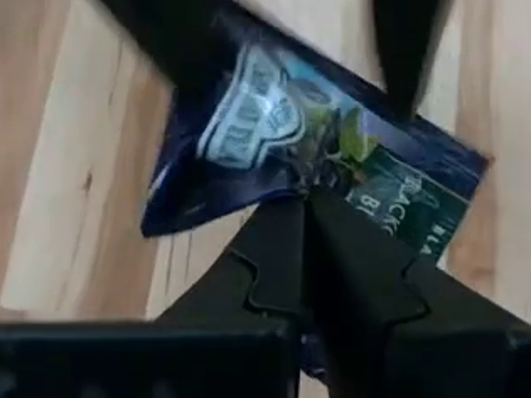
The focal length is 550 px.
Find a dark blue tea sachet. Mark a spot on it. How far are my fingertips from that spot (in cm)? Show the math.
Where the fingertips would meet: at (314, 214), depth ≈ 11.0 cm
Dark blue tea sachet: at (290, 130), depth ≈ 9.9 cm
Ahead = object depth - fingertip depth = 9.9 - 11.0 = -1.1 cm
Right of the fingertips ≈ -0.5 cm
Down from the fingertips ≈ -1.7 cm
Total distance = √(ahead² + right² + down²) = √((-1.1)² + (-0.5)² + (-1.7)²) = 2.1 cm
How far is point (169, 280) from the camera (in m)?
0.159
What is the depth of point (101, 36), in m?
0.177
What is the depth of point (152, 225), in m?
0.095
